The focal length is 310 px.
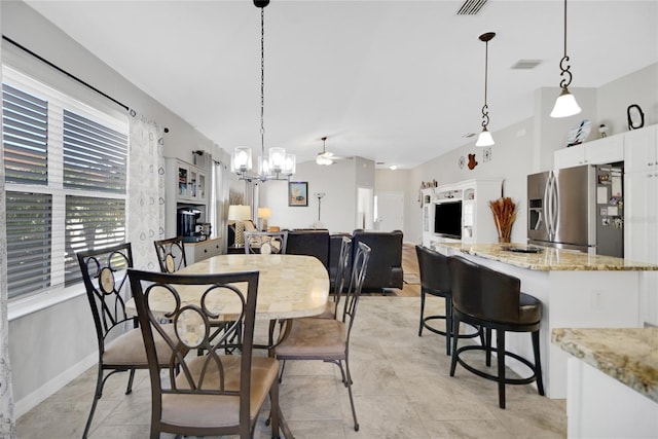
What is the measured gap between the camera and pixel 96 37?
221cm

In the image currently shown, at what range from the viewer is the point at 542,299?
6.51 ft

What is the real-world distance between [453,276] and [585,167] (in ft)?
7.49

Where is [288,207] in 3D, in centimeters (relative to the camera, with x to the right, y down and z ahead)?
(-118, -36, 890)

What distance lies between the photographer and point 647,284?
2.89 m

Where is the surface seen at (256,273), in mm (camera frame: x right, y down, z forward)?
(-237, 178, 1003)

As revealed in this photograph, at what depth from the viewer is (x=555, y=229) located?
350 cm

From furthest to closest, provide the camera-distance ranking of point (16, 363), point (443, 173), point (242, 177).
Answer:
point (443, 173), point (242, 177), point (16, 363)

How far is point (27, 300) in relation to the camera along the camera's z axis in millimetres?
1926

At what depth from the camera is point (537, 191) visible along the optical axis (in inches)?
148

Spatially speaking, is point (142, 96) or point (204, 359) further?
point (142, 96)

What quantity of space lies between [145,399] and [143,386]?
0.61 feet

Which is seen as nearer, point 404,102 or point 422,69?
point 422,69

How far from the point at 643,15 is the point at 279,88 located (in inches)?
134

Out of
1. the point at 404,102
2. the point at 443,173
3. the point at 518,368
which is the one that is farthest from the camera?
the point at 443,173

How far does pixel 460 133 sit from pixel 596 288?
467 cm

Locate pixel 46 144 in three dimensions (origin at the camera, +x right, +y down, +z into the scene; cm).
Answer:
(-191, -51, 208)

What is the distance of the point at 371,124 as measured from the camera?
18.6 feet

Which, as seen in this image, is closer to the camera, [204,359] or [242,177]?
[204,359]

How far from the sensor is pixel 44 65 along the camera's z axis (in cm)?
196

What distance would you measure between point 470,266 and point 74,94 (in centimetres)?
304

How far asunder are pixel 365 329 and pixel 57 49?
10.9 ft

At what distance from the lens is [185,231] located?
3.80m
